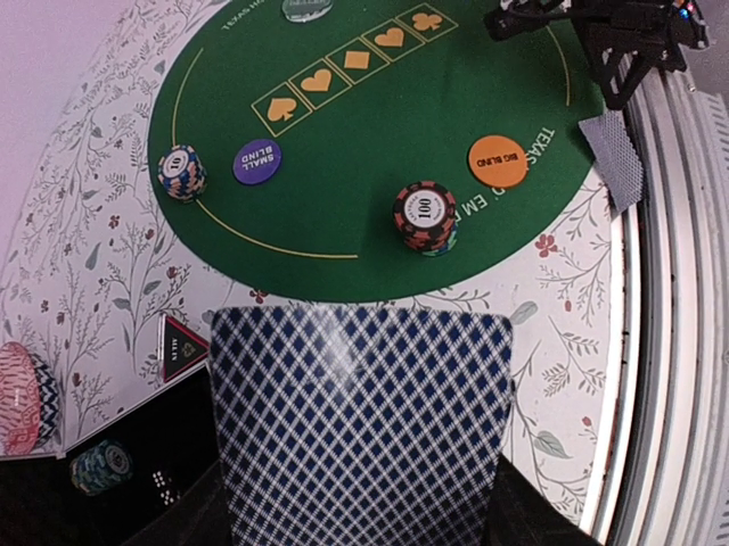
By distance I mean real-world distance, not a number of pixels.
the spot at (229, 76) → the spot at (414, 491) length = 43 centimetres
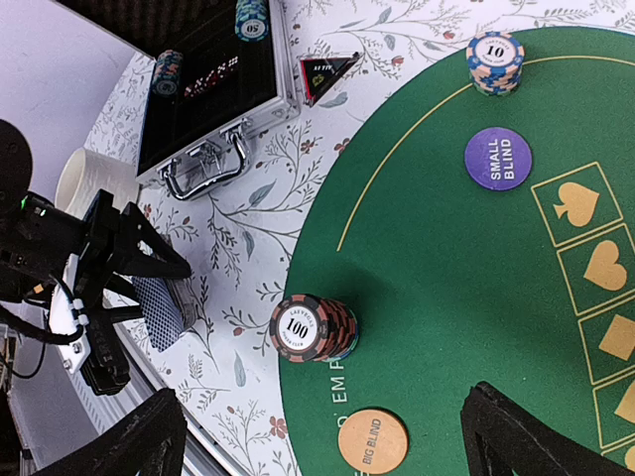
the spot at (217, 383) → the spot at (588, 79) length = 39 centimetres
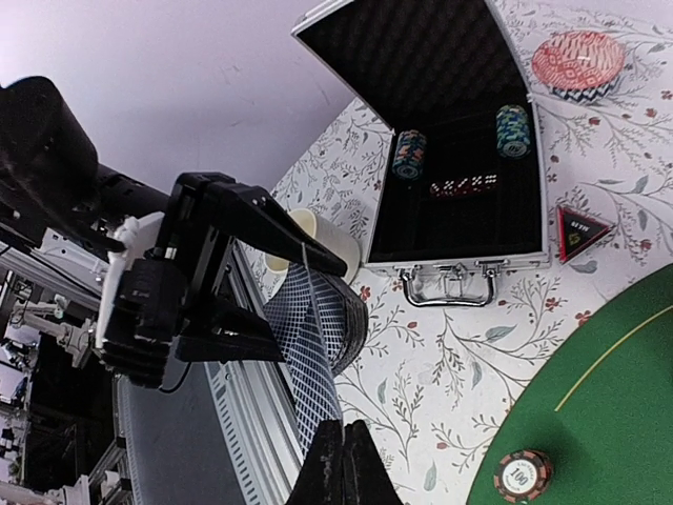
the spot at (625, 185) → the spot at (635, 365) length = 18 centimetres
